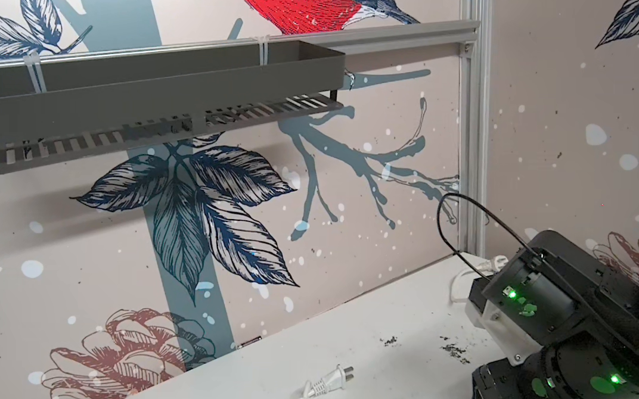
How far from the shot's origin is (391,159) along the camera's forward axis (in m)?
0.799

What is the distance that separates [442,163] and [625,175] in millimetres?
299

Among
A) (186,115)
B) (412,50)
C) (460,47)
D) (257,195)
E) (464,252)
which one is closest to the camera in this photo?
(186,115)

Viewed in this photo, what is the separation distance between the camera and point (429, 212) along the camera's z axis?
873 millimetres

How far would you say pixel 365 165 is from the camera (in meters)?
0.767

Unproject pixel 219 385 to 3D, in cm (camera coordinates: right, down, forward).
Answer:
(-14.5, 25.1, 54.2)

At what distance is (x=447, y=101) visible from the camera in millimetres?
850

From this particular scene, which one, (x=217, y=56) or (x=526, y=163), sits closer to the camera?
(x=217, y=56)

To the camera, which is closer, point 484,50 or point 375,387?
point 375,387

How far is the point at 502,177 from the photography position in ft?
2.787

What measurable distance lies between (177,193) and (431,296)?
464 mm

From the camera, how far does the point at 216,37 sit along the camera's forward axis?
23.39 inches

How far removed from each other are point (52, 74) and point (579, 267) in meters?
0.527

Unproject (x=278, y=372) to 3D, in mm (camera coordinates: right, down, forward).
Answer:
(-61, 237, 559)

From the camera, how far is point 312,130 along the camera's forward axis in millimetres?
700

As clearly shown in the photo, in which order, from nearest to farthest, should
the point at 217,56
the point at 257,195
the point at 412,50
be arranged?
the point at 217,56, the point at 257,195, the point at 412,50

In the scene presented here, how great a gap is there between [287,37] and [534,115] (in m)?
0.464

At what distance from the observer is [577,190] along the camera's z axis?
73.0 centimetres

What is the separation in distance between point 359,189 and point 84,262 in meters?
0.475

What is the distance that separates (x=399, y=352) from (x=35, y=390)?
1.676ft

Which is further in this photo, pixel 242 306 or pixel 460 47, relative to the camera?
pixel 460 47

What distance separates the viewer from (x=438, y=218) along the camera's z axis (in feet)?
2.845

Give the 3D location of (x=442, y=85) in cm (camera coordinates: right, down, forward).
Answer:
(23.4, -20.1, 83.5)
